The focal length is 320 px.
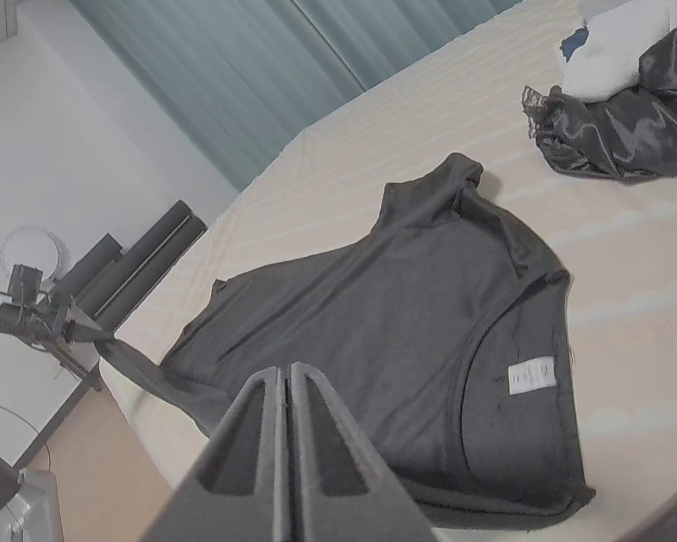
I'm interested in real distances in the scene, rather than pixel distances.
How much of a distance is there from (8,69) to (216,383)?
3.394 metres

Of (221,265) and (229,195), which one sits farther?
(229,195)

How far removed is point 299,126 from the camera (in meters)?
1.935

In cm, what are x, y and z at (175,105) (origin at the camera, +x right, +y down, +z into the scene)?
(-132.1, -133.4, 218.0)

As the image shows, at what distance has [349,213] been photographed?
0.554 m

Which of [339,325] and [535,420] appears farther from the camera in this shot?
[339,325]

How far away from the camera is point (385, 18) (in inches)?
48.48

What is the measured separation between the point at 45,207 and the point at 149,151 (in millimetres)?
989

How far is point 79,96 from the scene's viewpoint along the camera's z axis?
182.9 cm

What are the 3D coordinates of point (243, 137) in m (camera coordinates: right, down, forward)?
(-0.708, -1.002, 2.215)

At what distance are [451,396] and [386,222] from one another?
10.18 inches

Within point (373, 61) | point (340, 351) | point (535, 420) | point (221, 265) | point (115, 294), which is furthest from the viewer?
point (115, 294)

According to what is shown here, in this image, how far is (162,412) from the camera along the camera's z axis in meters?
0.448

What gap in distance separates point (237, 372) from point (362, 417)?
210 mm

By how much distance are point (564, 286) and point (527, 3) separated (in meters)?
1.049

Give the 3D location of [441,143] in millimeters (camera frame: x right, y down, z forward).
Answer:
(182, -208, 516)

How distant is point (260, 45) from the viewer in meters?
1.541

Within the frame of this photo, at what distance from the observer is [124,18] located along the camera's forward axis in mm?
1610

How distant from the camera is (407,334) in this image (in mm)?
304

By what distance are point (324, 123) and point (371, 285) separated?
1.172 m

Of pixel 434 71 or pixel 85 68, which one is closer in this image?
pixel 434 71

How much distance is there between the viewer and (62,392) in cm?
191.9

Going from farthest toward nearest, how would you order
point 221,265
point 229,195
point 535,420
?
point 229,195 > point 221,265 > point 535,420
